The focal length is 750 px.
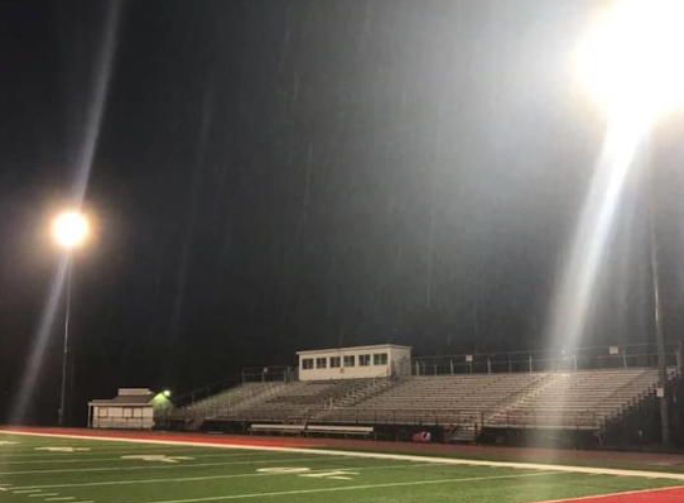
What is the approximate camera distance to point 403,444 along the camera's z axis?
2637 cm

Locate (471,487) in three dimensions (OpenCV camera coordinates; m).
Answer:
(2.13, 3.88, 12.23)

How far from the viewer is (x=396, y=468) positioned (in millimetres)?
15878

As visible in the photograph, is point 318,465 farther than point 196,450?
No

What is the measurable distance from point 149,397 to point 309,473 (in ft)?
113

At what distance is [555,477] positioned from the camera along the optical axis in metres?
14.0

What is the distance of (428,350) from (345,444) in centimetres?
2017

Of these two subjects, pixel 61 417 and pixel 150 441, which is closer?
pixel 150 441

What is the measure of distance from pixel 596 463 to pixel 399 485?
286 inches

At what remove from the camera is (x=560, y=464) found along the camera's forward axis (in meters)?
17.2

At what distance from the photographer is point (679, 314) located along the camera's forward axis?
28.7 m

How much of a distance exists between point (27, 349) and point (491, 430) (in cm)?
4134

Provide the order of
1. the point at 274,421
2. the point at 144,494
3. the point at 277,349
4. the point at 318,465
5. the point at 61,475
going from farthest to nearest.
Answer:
the point at 277,349 > the point at 274,421 > the point at 318,465 > the point at 61,475 > the point at 144,494

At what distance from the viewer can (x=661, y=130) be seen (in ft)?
63.9

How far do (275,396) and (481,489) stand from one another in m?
30.2

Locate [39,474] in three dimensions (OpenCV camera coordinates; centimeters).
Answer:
(-581, 429, 1408)

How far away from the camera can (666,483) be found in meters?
13.0

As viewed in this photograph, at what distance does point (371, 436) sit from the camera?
99.3 feet

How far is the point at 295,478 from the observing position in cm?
1334

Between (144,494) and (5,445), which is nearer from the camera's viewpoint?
(144,494)

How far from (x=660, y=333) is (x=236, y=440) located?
15967 mm

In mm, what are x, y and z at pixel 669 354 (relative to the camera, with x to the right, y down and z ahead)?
(12843, 4055, 29523)

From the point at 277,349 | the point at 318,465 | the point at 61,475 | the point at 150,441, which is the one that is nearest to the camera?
the point at 61,475
